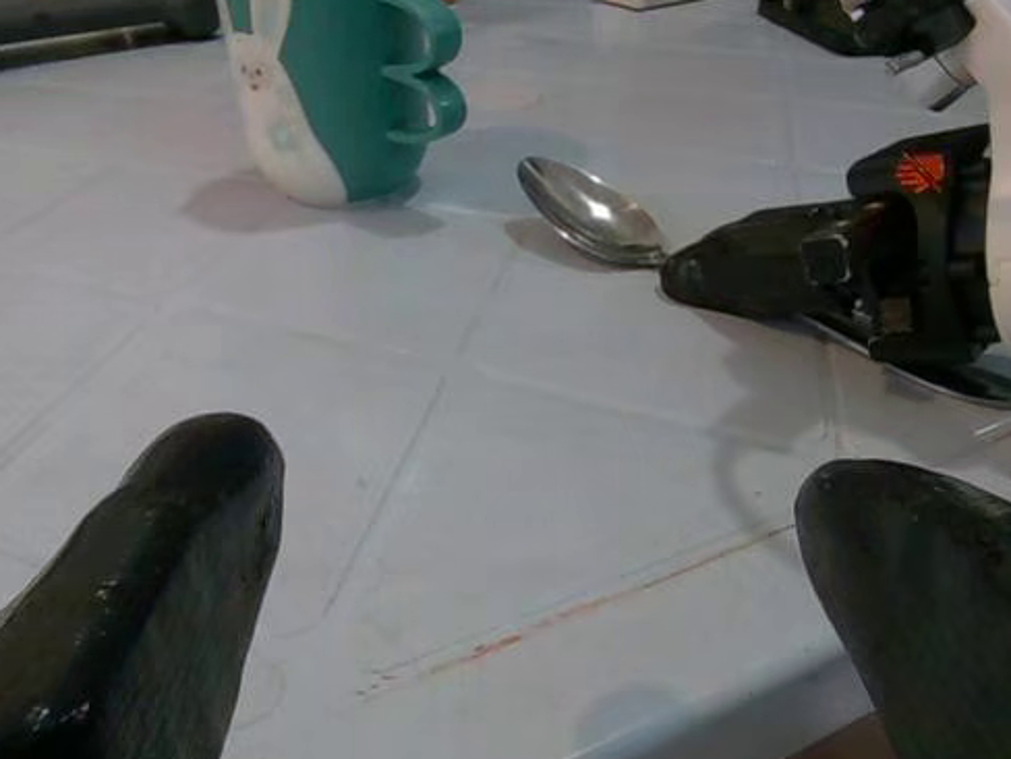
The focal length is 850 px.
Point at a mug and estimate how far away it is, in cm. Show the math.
Pixel: (332, 63)
Edges: (235, 86), (460, 44)
Size in pixels = √((460 - 235)² + (86 - 44)²) = 229 px
True size ≈ 9.0 cm
Distance = focal length × true size / size in pixels = 850 × 9.0 / 229 = 33.4 cm
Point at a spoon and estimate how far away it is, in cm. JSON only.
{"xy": [591, 210], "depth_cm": 31.7}
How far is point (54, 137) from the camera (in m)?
0.46
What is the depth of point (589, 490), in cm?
22.0
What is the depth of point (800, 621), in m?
0.19
